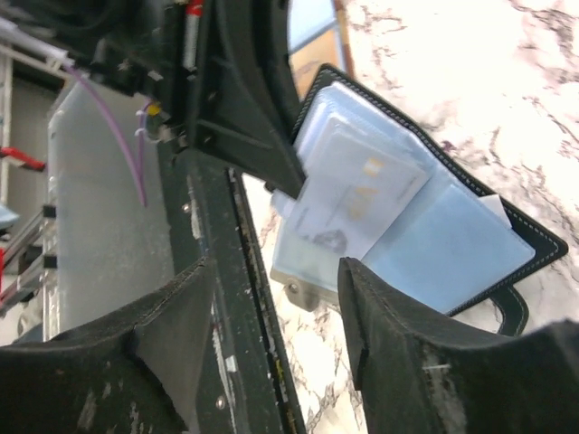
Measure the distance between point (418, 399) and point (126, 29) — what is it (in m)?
0.239

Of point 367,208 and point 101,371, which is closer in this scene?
point 101,371

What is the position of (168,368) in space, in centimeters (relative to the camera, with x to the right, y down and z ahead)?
(-3.4, 4.1, 9.6)

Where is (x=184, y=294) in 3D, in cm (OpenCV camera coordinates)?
(-3.3, 2.3, 10.9)

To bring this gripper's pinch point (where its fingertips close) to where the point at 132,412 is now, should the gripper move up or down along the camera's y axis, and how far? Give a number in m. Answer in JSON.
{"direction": "down", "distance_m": 0.022}

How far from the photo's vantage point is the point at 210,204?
0.447m

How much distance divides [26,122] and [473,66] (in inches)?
110.99

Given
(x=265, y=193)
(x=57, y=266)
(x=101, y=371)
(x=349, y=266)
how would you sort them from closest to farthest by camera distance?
(x=101, y=371) < (x=349, y=266) < (x=265, y=193) < (x=57, y=266)

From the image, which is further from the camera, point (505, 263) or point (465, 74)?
point (465, 74)

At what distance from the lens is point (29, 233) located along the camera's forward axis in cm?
80.4

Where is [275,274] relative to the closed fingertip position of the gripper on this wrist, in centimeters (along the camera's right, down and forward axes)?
(-1.1, 3.6, 20.9)

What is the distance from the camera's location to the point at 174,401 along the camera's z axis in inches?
3.94

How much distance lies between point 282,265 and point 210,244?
0.414ft

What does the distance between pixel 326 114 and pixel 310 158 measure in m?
0.028

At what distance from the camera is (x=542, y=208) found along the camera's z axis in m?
0.232

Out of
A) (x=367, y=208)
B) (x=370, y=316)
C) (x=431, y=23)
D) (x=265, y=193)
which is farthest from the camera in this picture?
(x=265, y=193)

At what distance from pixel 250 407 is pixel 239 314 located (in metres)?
0.094

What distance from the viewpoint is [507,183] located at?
248 millimetres

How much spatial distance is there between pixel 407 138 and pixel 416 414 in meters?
0.147

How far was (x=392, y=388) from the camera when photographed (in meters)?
0.079

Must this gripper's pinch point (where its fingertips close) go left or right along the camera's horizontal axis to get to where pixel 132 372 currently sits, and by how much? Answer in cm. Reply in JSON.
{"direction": "left", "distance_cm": 2.9}

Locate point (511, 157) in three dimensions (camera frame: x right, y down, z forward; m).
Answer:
(0.155, -0.044, 0.248)

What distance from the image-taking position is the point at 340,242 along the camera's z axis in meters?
0.226

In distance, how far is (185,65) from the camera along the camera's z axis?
0.201m

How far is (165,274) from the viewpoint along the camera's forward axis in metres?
0.483

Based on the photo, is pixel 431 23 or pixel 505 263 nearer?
pixel 505 263

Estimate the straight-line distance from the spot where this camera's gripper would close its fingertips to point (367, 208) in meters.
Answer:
0.078
